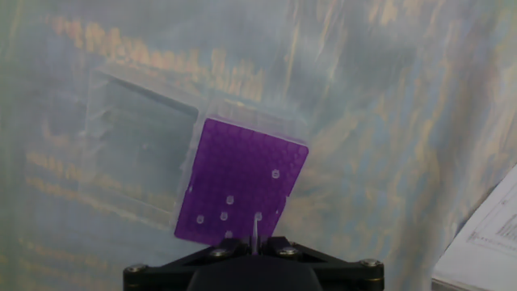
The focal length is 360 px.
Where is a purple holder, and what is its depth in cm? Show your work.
Location: (248, 162)
Edge pixels: (191, 177), (285, 203)
Span in pixels = sqrt((285 - 191)^2 + (203 - 177)^2) = 98 px
Actual span: about 7.7 cm
Depth = focal length * actual span / span in pixels = 360 * 7.7 / 98 = 28.3 cm
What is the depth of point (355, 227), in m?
0.366
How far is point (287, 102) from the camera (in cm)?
29.7
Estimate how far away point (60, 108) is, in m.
0.302
